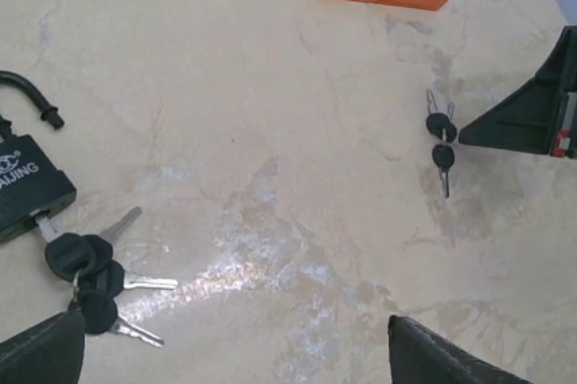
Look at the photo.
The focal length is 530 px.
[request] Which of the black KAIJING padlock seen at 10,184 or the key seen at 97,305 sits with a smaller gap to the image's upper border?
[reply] the black KAIJING padlock
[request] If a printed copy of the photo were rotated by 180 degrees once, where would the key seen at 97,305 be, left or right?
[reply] right
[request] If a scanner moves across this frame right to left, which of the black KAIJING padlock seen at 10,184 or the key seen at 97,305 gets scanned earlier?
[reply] the key
